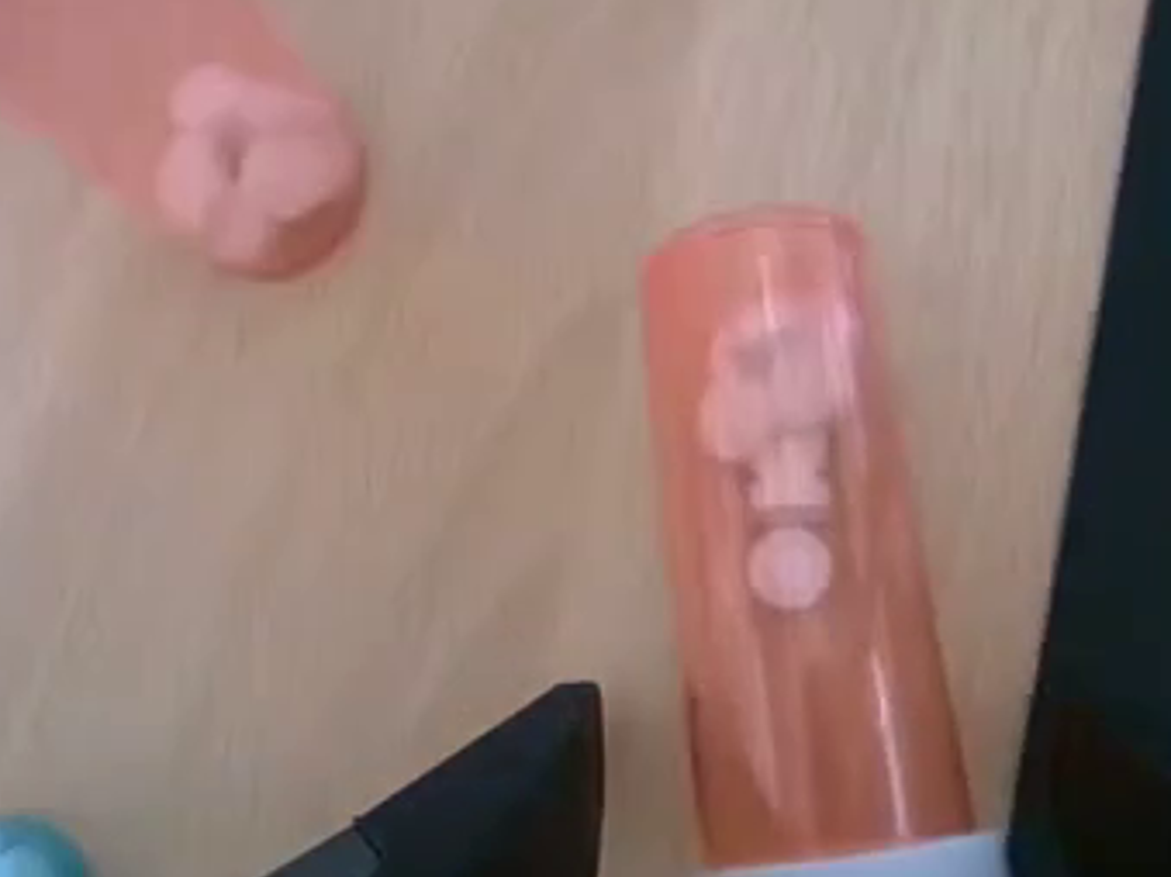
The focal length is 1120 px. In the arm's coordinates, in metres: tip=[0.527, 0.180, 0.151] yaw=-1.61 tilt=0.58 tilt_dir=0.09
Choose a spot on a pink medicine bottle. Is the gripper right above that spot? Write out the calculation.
Pink medicine bottle: pixel (799, 547)
Going straight down, the gripper lands at: (831, 751)
Offset right in the image ≈ -0.003 m
Offset up in the image ≈ 0.019 m
Image right, in the arm's axes = (cos(yaw), sin(yaw)) = (cos(-1.61), sin(-1.61)) = (-0.039, -0.999)
Image up, in the arm's axes = (-sin(yaw), cos(yaw)) = (0.999, -0.039)
Move = offset right × image right + offset up × image up = -0.003 × (-0.039, -0.999) + 0.019 × (0.999, -0.039) = (0.019, 0.002) m
New position = tip + move = (0.527, 0.180) + (0.019, 0.002) = (0.546, 0.182) m
Length of the move = √(0.019² + 0.002²) = 0.019 m
Lined up (within 0.02 m)? 0.019 < 0.02, so yes
